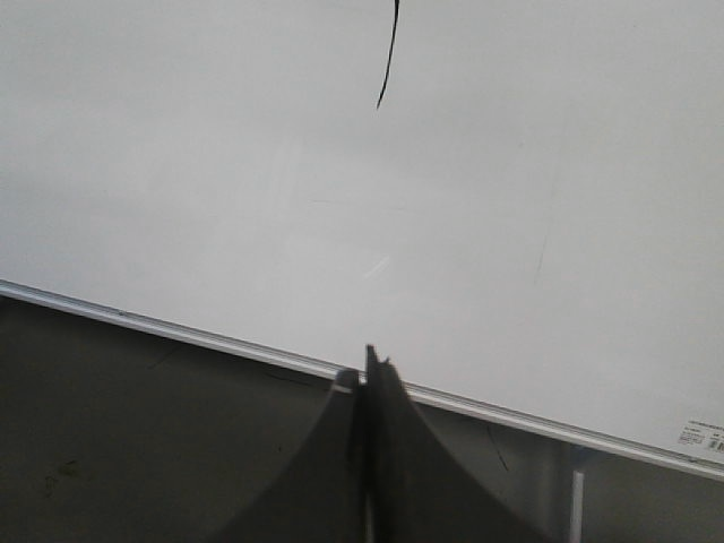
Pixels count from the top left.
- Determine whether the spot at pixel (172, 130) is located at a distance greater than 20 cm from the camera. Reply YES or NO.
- YES
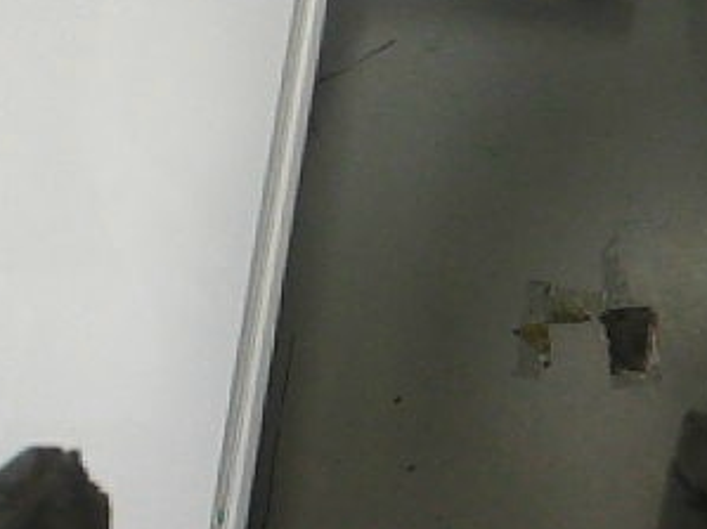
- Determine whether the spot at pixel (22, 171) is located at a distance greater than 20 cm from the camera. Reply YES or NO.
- YES
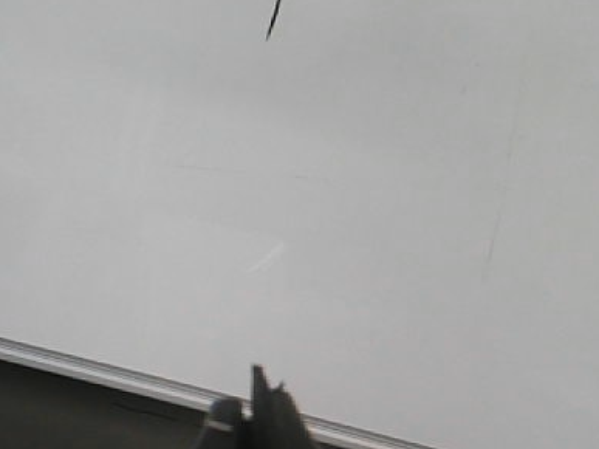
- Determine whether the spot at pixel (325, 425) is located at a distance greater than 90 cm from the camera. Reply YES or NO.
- NO
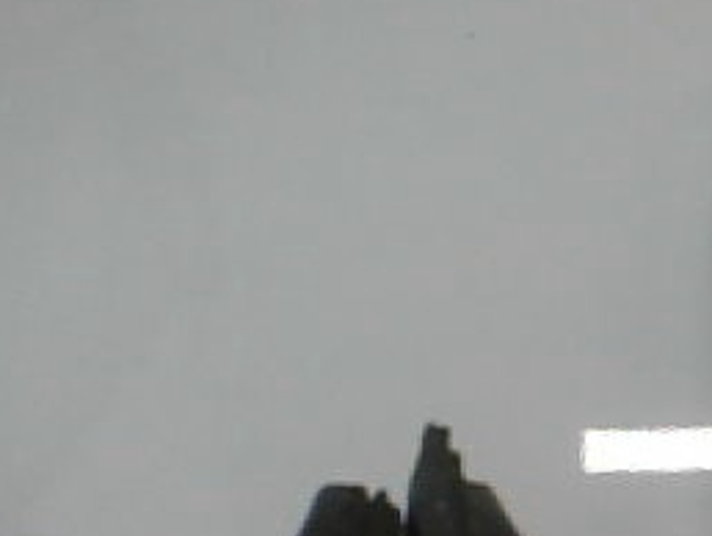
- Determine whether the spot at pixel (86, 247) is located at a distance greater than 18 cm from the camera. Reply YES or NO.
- YES
